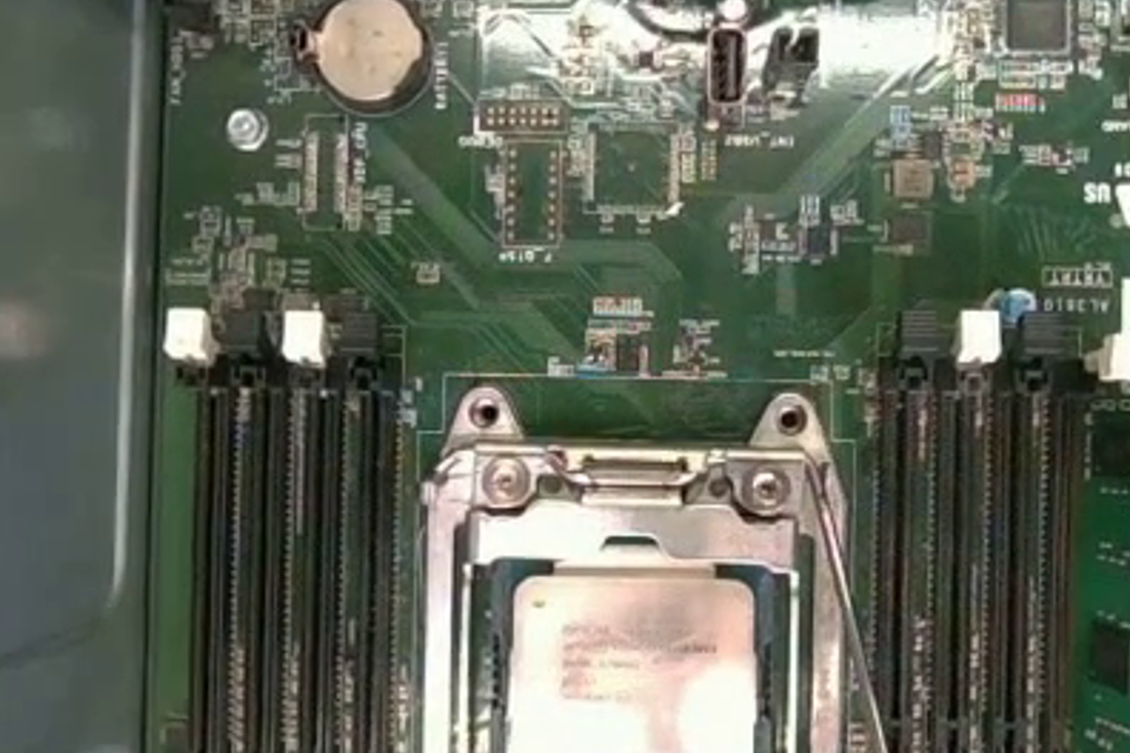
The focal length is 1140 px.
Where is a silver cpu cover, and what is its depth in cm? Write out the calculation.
Location: (632, 600)
Edges: (425, 655), (844, 659)
Span in pixels = sqrt((844 - 425)^2 + (659 - 655)^2) = 419 px
Actual span ≈ 7.6 cm
Distance = focal length * actual span / span in pixels = 1140 * 7.6 / 419 = 20.7 cm
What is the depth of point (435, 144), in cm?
21.0
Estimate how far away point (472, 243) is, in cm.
21.0
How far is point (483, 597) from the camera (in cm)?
20.5
